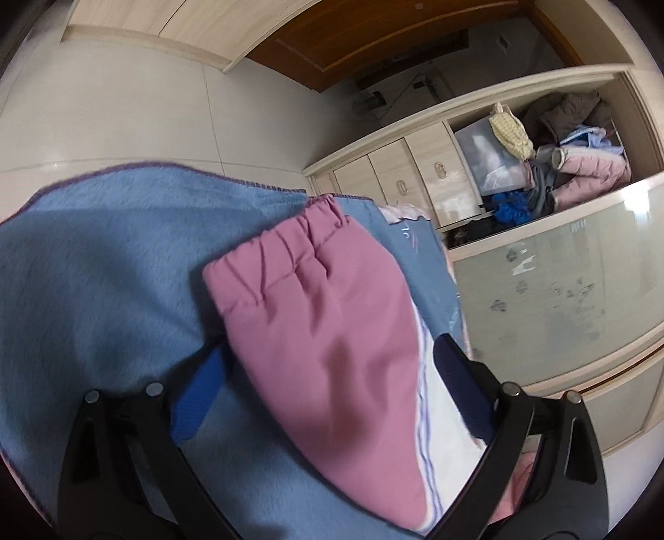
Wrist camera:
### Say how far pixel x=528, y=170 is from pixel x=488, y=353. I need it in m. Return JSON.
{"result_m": 0.832}

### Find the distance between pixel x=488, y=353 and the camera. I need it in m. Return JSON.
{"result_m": 0.968}

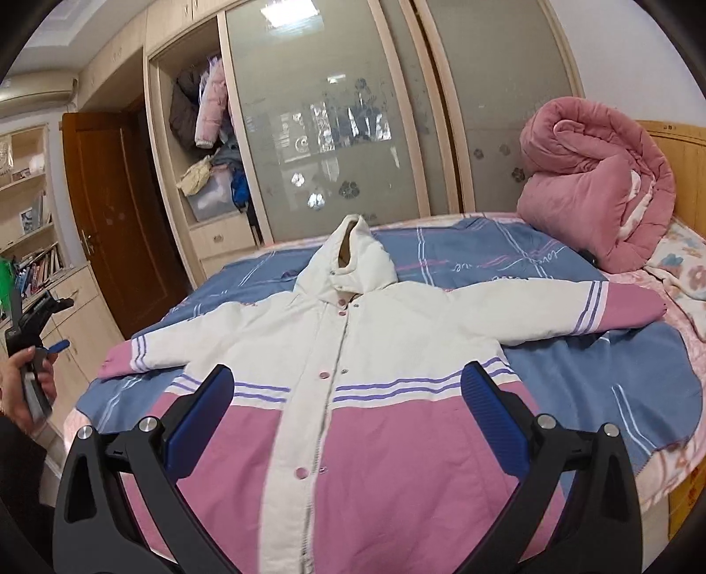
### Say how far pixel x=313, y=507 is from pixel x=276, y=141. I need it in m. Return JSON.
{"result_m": 1.328}

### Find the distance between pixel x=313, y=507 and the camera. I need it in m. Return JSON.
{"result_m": 0.218}

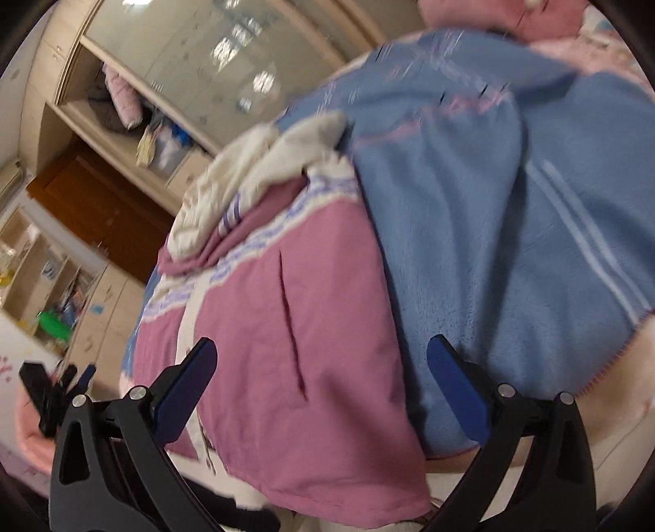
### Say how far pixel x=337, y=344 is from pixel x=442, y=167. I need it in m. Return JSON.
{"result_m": 0.144}

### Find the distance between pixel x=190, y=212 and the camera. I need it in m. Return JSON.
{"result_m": 0.395}

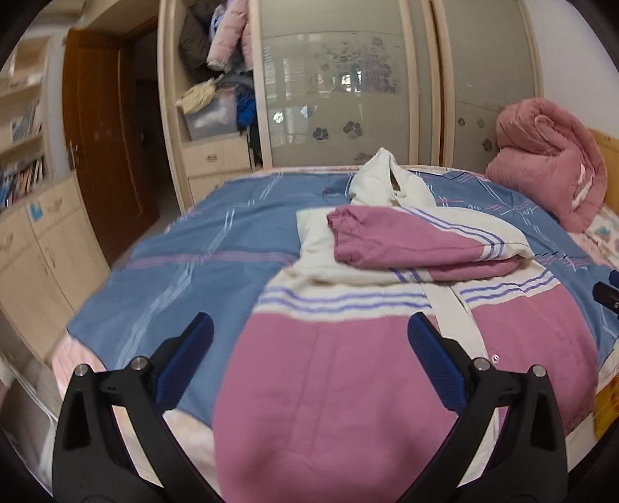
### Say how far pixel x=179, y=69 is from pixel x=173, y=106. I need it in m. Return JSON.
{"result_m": 0.272}

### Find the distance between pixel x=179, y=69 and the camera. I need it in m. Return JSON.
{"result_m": 0.997}

